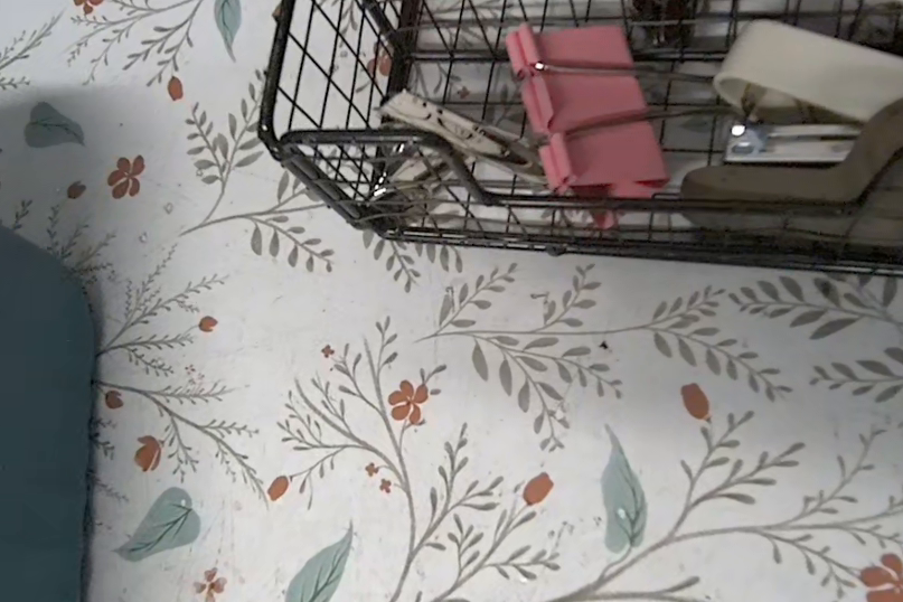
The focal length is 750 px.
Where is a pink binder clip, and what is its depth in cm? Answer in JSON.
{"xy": [591, 105], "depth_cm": 20.7}
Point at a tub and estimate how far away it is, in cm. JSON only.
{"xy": [15, 524], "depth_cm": 21.8}
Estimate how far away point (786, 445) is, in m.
0.21
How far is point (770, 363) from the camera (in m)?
0.21
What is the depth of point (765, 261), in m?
0.21
